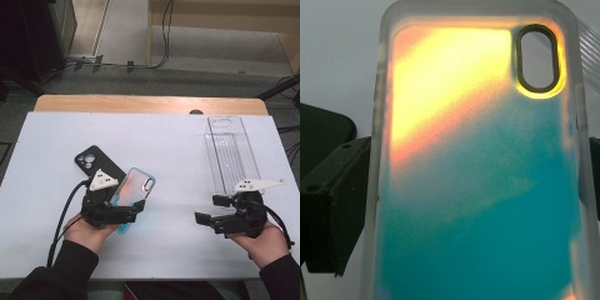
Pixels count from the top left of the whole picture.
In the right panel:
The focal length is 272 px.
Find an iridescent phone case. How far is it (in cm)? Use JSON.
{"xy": [479, 169], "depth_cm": 8.1}
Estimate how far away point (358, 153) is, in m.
0.081
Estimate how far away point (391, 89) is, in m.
0.088
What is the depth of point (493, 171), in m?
0.080
